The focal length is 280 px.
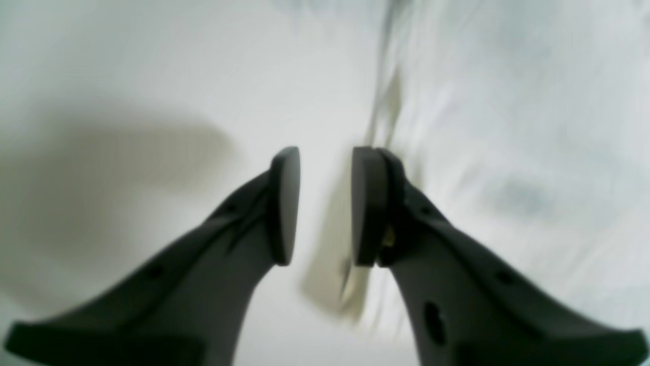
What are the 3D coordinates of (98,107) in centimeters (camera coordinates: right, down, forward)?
(-13.0, -4.4, 15.3)

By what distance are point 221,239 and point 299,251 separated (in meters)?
0.101

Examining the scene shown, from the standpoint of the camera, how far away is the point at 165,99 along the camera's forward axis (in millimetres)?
157

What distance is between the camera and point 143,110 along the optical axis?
15.6 cm

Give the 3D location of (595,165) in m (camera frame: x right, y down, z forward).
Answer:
(0.188, -0.014, 0.193)

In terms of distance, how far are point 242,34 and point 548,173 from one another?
0.219 meters

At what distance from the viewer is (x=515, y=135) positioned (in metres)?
0.185

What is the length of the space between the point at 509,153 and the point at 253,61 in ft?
0.574

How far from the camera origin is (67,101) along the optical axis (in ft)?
0.494

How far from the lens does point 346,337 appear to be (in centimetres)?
17.4

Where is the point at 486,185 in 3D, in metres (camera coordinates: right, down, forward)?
(0.105, 0.000, 0.184)

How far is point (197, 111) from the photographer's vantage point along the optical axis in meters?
0.159

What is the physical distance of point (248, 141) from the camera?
0.163 m

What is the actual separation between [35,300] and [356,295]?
187 mm

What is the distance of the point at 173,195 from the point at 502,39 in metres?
0.227

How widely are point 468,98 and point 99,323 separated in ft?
0.658

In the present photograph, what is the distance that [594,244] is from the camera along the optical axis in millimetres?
198

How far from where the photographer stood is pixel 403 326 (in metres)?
0.178
